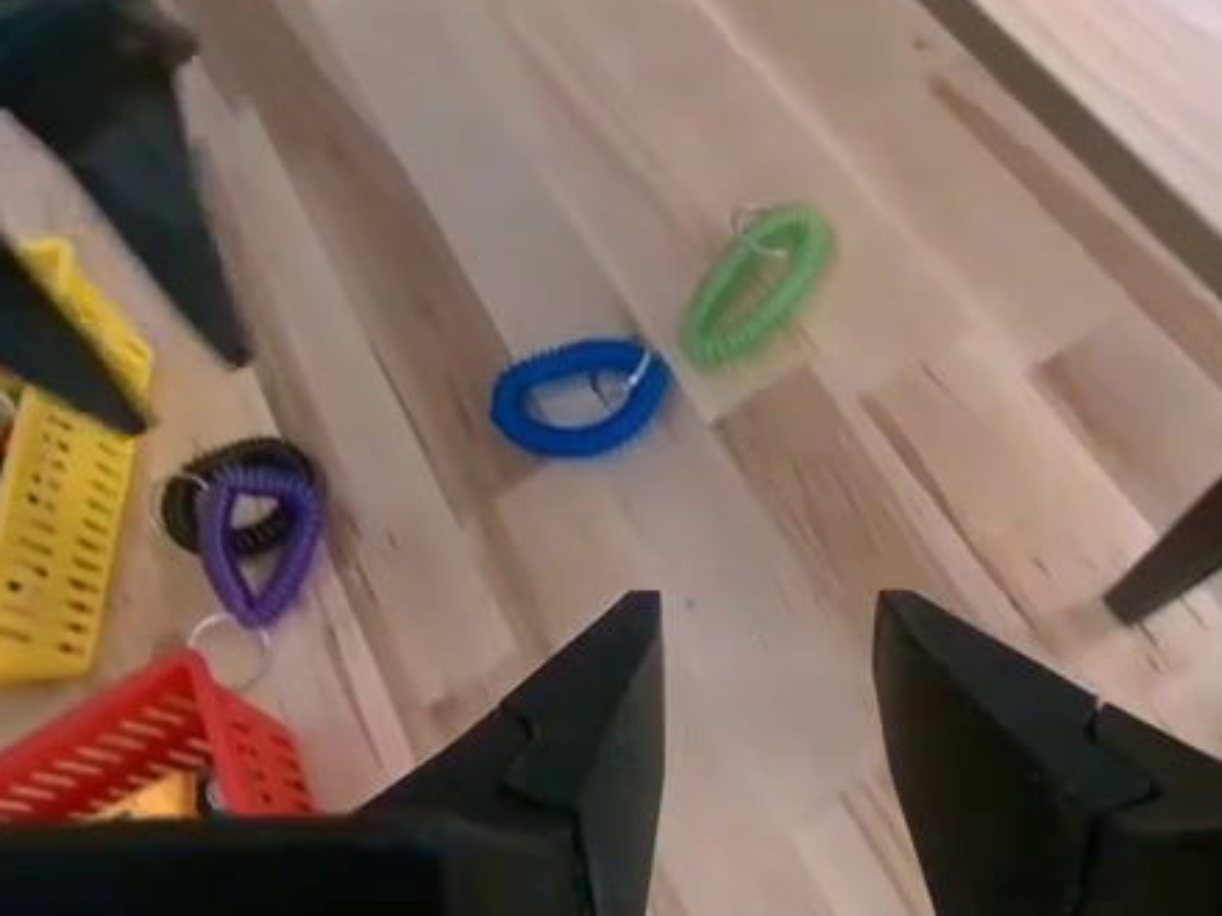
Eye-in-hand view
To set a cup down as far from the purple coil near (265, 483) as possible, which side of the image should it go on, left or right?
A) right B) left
A
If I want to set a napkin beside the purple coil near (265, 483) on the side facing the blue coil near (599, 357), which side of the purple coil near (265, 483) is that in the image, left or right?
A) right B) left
A
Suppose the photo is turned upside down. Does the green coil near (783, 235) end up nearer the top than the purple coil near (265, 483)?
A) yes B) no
B
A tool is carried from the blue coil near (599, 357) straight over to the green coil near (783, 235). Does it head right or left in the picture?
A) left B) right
B
